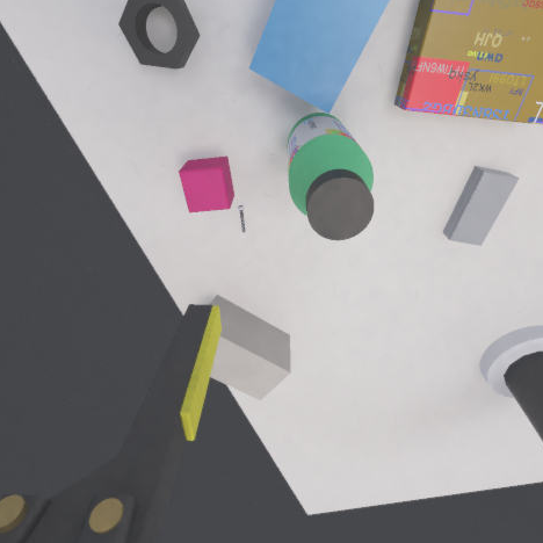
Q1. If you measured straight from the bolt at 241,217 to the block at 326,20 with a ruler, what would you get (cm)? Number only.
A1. 14.9

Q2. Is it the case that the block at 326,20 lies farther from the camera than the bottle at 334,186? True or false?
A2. true

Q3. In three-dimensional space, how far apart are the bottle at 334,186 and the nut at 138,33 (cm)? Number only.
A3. 16.5

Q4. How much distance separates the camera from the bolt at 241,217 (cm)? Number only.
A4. 29.3

